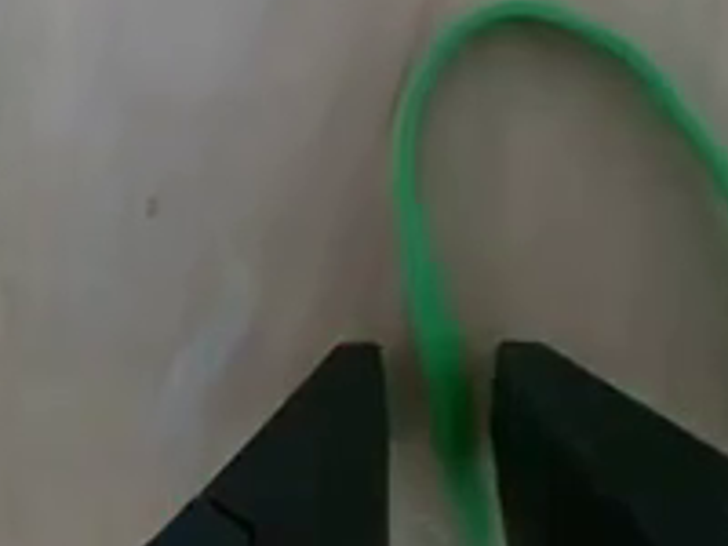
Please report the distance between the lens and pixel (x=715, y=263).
Roughly 10.8 cm
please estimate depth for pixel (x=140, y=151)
Roughly 10.7 cm
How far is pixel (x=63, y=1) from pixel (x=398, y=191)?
Roughly 3.5 cm
